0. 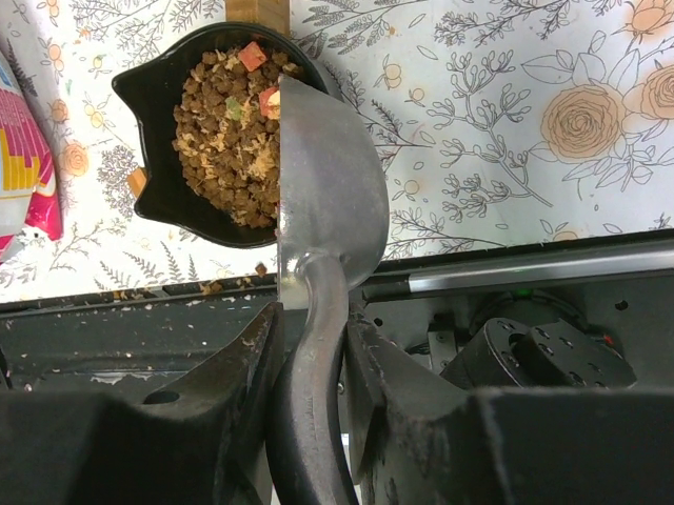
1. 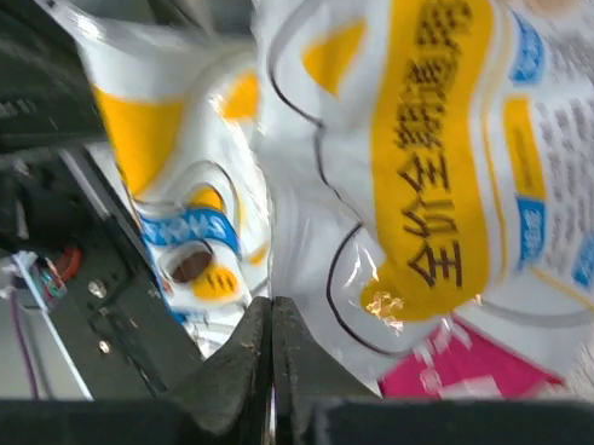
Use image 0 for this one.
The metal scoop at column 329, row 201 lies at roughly 14.8 centimeters from the camera.
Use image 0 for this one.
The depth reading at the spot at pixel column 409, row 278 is 30.4 centimeters.
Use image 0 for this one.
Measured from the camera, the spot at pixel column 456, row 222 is 28.5 centimeters away.
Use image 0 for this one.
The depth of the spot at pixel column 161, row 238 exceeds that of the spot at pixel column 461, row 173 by 8.3 centimeters.
